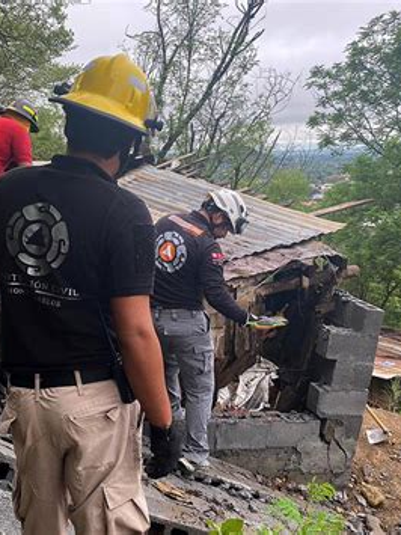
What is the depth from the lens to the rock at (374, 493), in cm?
602.0
